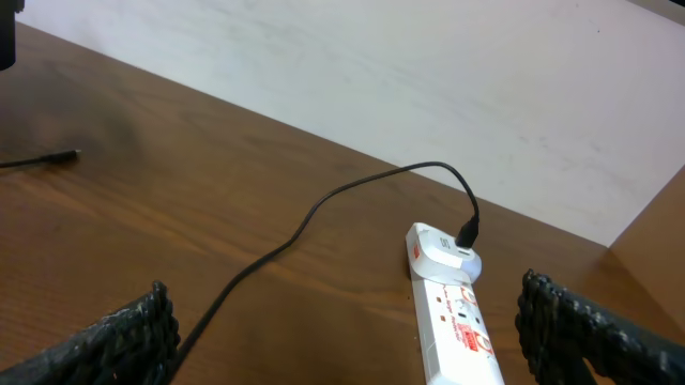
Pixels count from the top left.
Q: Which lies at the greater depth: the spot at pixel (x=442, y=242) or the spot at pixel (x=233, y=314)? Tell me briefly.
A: The spot at pixel (x=442, y=242) is the more distant one.
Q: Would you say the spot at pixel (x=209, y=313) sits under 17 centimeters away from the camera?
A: No
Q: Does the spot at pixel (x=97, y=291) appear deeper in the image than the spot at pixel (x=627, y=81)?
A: No
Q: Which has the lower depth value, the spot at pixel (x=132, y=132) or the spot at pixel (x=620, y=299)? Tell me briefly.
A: The spot at pixel (x=132, y=132) sits closer.
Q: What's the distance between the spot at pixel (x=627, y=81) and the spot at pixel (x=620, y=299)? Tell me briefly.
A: I get 32.7 centimeters.
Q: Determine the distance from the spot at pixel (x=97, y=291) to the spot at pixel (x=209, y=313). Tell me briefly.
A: I'd say 8.0 centimeters.
